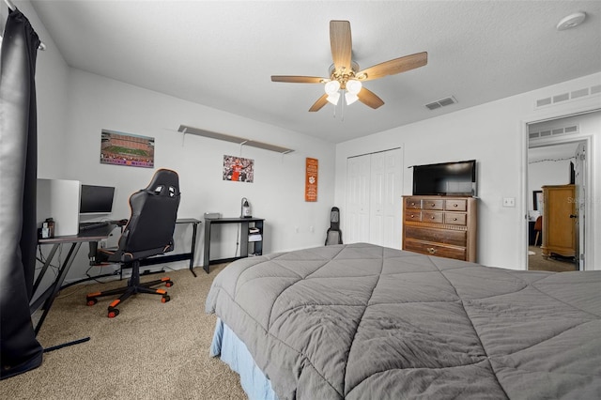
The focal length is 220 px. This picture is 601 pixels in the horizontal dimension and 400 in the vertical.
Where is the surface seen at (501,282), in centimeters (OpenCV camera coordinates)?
(109, 44, 118)

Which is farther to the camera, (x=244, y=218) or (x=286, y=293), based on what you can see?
(x=244, y=218)

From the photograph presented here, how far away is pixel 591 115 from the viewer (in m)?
2.94

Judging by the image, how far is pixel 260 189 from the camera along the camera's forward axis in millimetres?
4184

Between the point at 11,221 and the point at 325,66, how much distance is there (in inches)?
110

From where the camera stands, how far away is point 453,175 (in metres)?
3.39

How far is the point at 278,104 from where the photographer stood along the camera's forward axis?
338 cm

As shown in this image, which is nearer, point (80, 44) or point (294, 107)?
point (80, 44)

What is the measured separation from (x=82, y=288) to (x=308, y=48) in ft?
11.8

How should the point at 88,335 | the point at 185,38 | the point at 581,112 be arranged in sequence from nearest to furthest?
1. the point at 88,335
2. the point at 185,38
3. the point at 581,112

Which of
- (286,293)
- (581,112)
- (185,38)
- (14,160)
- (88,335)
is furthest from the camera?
(581,112)

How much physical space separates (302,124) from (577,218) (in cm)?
465

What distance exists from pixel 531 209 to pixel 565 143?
10.7 ft

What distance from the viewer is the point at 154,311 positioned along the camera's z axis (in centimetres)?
204

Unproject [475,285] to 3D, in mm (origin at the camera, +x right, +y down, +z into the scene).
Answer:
(898, 441, 1114)

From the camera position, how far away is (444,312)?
0.84 meters

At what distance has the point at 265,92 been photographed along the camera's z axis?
3016 millimetres

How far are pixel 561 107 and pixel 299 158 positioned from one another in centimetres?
381

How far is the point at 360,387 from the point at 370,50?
2571 mm

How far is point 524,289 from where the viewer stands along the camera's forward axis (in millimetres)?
1094

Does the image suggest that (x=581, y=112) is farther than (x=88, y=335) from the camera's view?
Yes

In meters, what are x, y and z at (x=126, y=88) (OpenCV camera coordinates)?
(-2.36, -1.51, 2.95)

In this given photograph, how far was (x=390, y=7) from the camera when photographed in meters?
1.69
